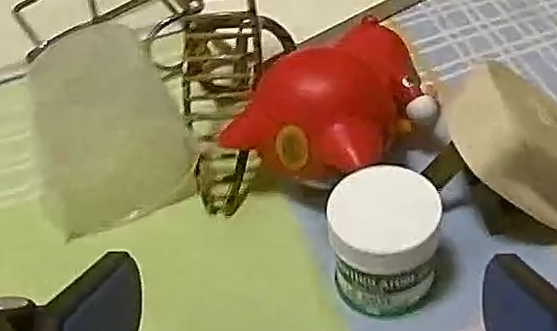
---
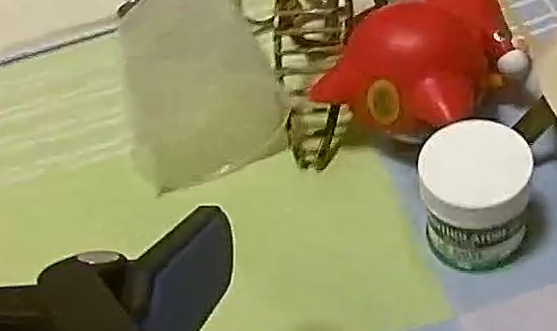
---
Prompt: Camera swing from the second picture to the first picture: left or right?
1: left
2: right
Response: 2: right

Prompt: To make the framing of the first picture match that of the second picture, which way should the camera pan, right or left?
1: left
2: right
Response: 1: left

